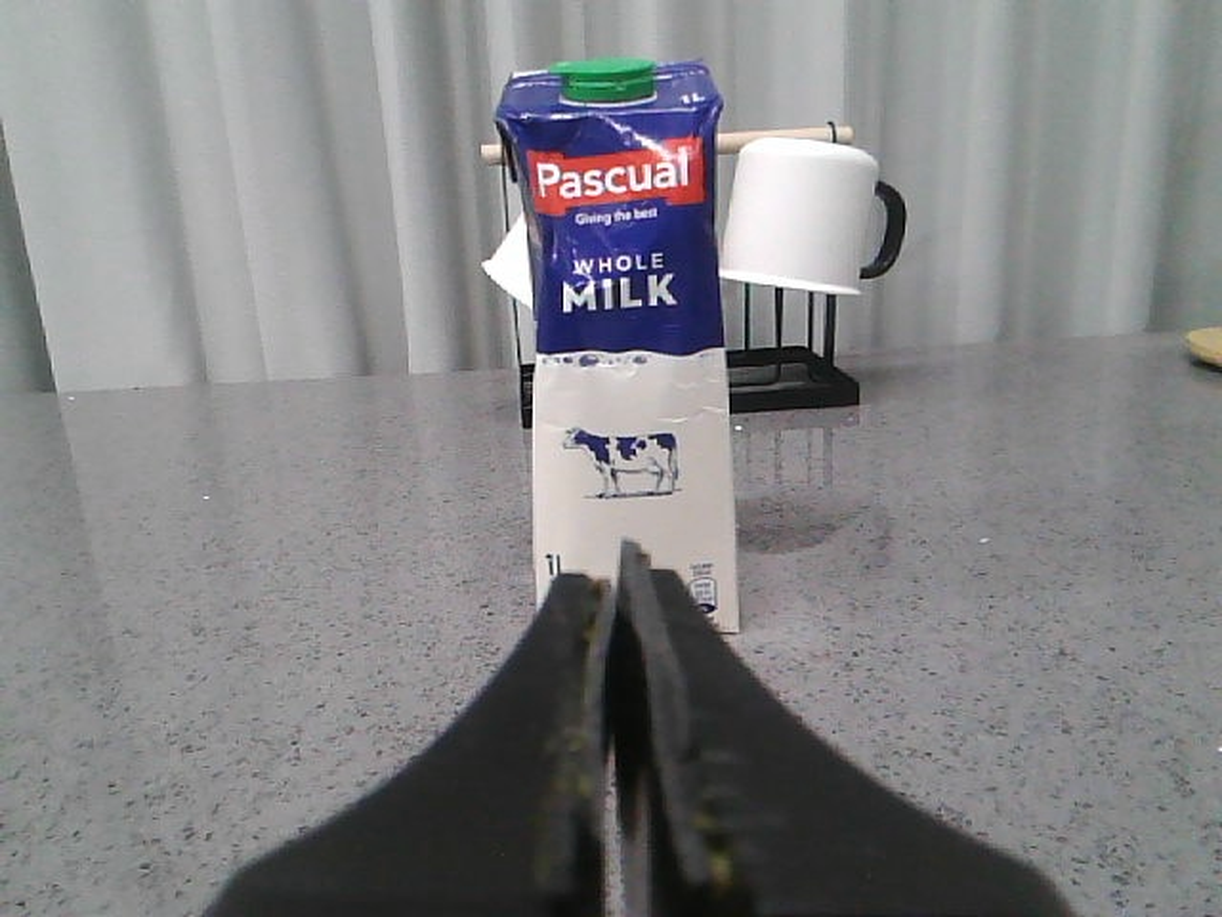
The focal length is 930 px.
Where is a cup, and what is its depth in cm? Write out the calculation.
Location: (804, 195)
Opposite edges: (806, 289), (827, 143)
Size in pixels = √((827 - 806)² + (289 - 143)²) = 148 px
Physical size ≈ 8.6 cm
Distance from the camera = focal length × physical size / size in pixels = 930 × 8.6 / 148 = 54.0 cm
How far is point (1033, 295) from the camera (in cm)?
80.8
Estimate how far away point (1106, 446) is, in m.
0.534
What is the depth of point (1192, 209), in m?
0.791
